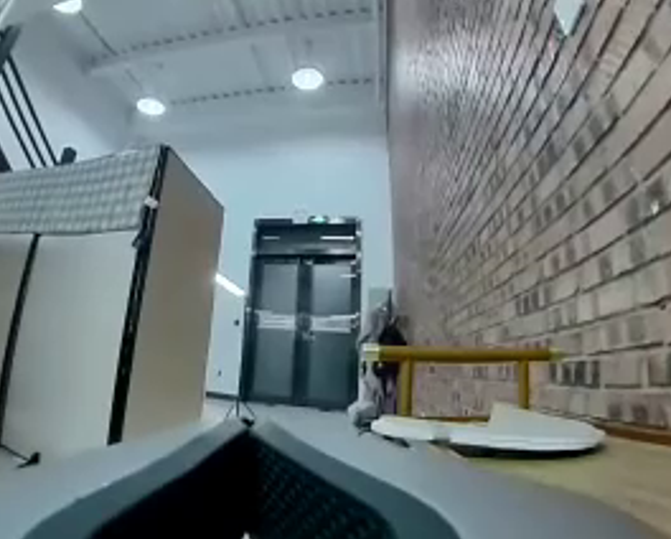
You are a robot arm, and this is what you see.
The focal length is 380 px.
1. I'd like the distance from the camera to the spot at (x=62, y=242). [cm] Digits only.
180.3
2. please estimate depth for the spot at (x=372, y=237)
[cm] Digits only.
632.9
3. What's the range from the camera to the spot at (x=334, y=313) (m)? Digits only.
6.255
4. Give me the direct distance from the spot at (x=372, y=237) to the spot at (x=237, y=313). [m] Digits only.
2.524
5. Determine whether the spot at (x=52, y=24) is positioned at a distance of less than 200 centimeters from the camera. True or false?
False.
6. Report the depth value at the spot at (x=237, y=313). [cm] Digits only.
608.9
